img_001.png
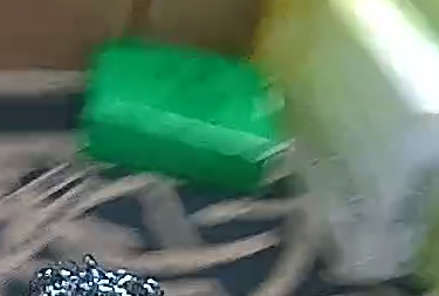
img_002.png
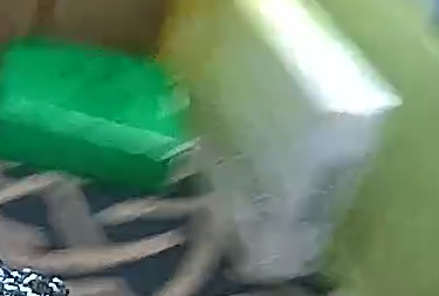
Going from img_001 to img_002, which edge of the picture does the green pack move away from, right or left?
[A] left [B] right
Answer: [B]
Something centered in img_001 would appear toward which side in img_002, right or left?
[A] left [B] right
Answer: [A]
